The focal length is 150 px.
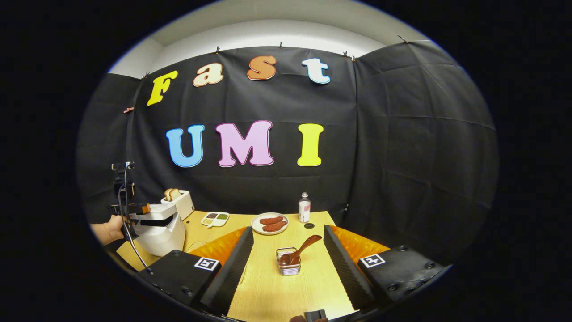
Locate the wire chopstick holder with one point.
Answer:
(289, 264)

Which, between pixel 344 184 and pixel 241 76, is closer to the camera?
pixel 241 76

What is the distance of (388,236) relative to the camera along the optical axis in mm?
637

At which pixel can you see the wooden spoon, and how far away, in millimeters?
(301, 248), 365 millimeters

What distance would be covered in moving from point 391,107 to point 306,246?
0.963 metres

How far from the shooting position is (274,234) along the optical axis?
2.024 ft

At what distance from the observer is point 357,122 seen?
0.930 meters

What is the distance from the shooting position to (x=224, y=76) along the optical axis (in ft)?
2.423

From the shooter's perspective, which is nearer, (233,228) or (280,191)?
(233,228)

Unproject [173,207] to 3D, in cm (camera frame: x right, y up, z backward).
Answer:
(-52.4, -22.5, -47.7)

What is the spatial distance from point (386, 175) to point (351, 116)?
53.6 cm

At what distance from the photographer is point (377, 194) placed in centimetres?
78.7

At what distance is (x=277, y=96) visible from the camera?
2.716 feet

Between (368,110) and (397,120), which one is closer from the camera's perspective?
(397,120)

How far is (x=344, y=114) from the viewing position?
0.909 m

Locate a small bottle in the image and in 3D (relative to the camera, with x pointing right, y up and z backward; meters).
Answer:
(304, 209), at (0.089, -0.260, -0.693)

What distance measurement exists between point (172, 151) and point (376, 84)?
5.098 feet

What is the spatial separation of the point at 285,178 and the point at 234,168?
332mm

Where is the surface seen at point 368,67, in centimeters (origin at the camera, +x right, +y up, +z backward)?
(64.3, 86.4, -74.1)

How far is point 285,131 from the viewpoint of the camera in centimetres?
87.1
